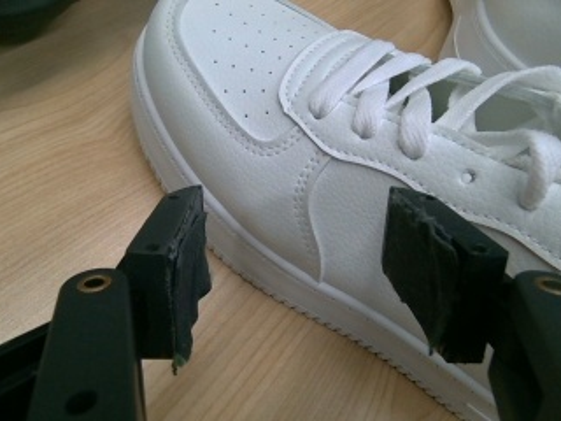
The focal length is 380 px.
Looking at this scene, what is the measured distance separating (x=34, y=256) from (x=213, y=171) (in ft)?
0.257

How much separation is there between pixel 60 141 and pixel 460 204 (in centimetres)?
16.3

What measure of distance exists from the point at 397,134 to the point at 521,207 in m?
0.039

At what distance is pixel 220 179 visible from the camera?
0.138m

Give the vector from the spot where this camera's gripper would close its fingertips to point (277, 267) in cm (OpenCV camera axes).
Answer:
(-0.4, 2.0, 3.3)

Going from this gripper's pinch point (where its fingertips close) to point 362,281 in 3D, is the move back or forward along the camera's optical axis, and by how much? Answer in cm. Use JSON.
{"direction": "forward", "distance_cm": 2.1}

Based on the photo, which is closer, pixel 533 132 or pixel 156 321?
pixel 156 321

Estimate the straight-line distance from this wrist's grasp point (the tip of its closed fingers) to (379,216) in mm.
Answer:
31

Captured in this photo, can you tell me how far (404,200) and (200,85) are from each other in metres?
0.085

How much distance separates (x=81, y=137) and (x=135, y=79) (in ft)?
0.132

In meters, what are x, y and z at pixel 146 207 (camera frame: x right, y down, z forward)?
(-0.059, -0.001, 0.165)

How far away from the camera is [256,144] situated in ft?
0.430

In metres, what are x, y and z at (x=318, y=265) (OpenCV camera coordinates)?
(0.013, 0.019, 0.135)

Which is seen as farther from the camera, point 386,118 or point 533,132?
point 386,118

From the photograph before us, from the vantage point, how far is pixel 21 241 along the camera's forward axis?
5.63 inches

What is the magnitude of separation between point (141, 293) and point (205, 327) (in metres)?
0.085

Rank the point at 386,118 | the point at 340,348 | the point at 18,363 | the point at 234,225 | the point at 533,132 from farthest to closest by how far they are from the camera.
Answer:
the point at 340,348, the point at 234,225, the point at 386,118, the point at 533,132, the point at 18,363

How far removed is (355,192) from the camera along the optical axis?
0.409 ft

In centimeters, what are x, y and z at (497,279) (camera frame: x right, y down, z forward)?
(4.0, 1.3, 7.2)

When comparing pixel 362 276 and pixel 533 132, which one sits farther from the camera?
pixel 362 276

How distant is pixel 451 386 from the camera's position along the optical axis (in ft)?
0.453

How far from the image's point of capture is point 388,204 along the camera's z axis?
110mm

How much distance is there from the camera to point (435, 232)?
0.265 ft

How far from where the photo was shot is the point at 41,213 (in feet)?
0.492

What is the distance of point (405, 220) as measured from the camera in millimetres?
90

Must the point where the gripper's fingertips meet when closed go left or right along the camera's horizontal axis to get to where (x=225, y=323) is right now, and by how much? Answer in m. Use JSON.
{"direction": "left", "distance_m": 0.026}

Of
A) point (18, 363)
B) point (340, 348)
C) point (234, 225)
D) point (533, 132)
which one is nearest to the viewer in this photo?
point (18, 363)
